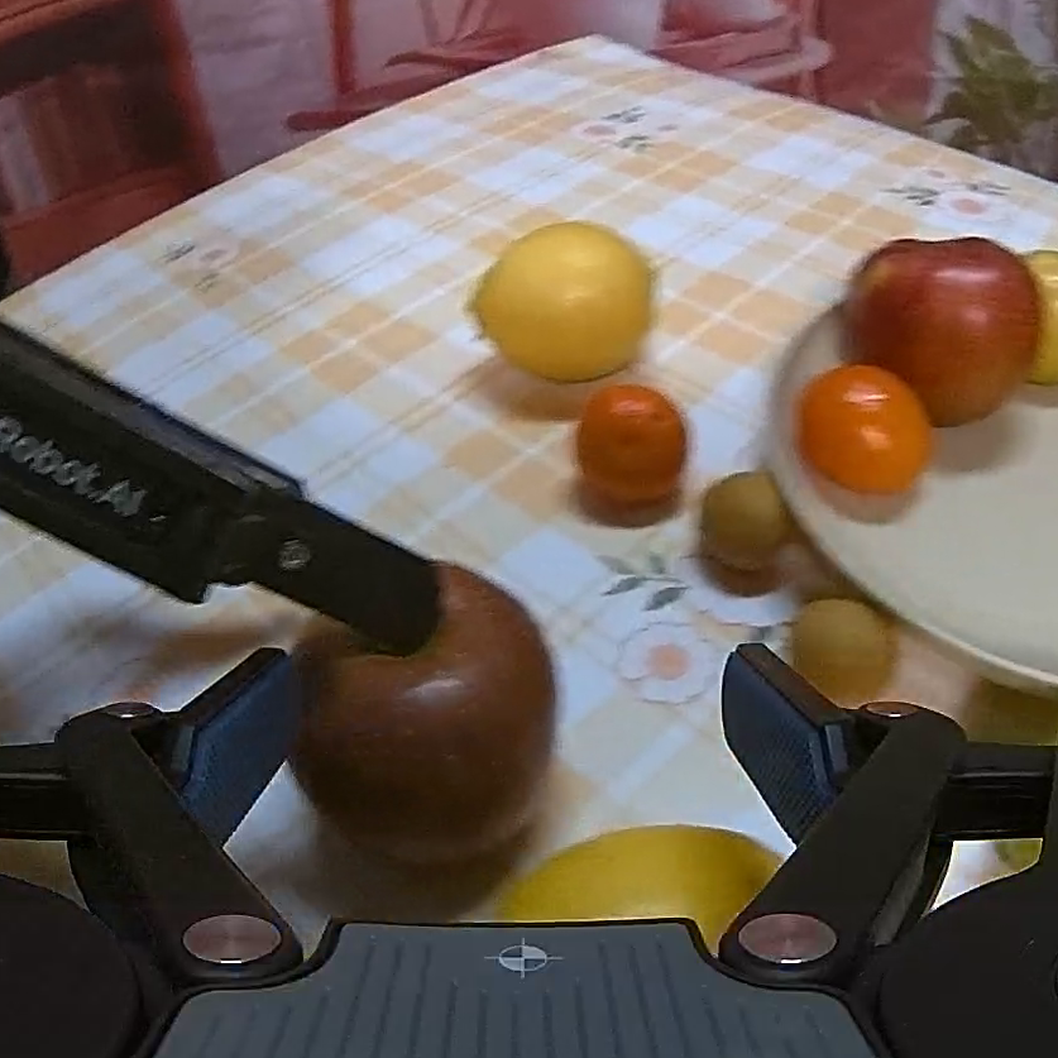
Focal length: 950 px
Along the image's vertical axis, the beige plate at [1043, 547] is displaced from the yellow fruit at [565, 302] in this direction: down.
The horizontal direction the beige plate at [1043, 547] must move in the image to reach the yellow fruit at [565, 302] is left.
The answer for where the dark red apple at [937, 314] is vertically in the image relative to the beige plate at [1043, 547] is up.
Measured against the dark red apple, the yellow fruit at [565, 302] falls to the left in the image.
